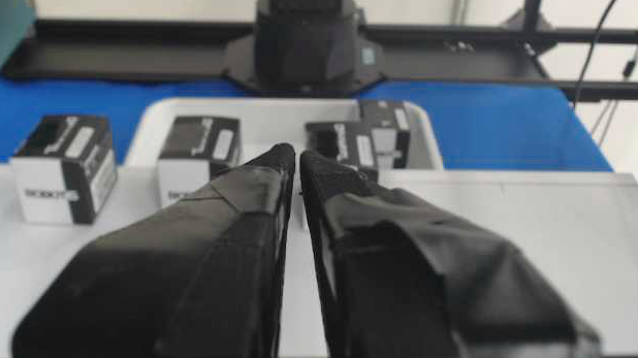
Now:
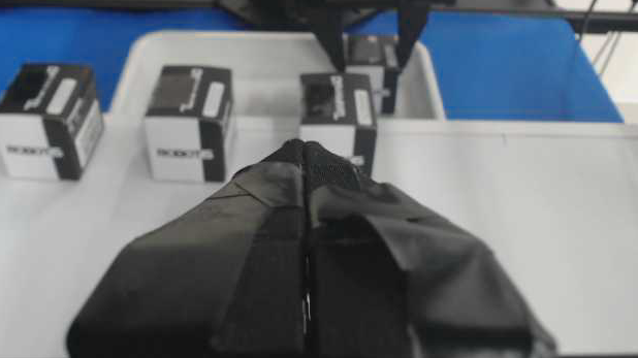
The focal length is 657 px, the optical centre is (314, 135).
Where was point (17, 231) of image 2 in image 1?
[31, 270]
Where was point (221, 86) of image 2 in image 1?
[230, 133]
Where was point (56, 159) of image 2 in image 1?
[71, 202]
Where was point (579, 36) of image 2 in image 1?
[573, 104]
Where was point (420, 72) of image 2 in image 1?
[419, 131]
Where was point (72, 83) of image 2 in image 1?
[90, 131]
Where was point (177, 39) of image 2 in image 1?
[187, 105]
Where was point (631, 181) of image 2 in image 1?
[626, 223]
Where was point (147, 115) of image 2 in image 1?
[159, 158]
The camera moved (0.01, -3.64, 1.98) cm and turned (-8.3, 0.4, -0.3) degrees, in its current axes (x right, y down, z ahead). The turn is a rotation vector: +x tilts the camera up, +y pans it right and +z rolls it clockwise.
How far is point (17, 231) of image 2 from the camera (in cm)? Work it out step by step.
In image 1: (31, 270)
Lens distortion: small
Without the rotation = (31, 270) rotated by (8.3, -0.4, 0.3) degrees = (30, 172)
Parallax in y = 172 - 231 = -59 px
Pixels from centre = 172 - 135 = 37 px
Depth = (focal length * move down - pixels from centre * move ahead) / parallax = (657 * (-3.64) - 37 * 1.98) / (-59) = (-2391.48 - 73.26) / (-59) = -2464.74 / (-59) = 41.8 cm
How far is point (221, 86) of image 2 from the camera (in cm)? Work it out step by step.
In image 1: (230, 133)
Lens distortion: small
Without the rotation = (230, 133) rotated by (8.3, -0.4, 0.3) degrees = (225, 37)
Parallax in y = 37 - 86 = -49 px
Pixels from centre = 37 - 135 = -98 px
Depth = (focal length * move down - pixels from centre * move ahead) / parallax = (657 * (-3.64) - (-98) * 1.98) / (-49) = (-2391.48 - (-194.04)) / (-49) = -2197.44 / (-49) = 44.8 cm
